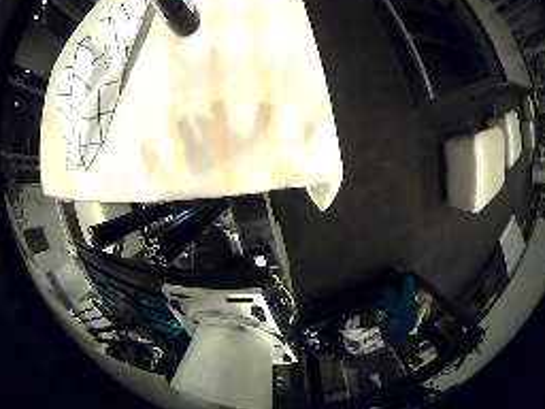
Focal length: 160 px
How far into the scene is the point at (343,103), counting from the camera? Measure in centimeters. Approximately 67.8 cm.
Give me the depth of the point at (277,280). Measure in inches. Its depth is about 24.5 in.
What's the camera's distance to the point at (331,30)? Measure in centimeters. It's 53.7 cm away.
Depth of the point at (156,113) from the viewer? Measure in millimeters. 185 mm, roughly.
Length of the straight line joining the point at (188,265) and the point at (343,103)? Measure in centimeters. Best guess: 101.6 cm.
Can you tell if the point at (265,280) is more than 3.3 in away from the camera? yes
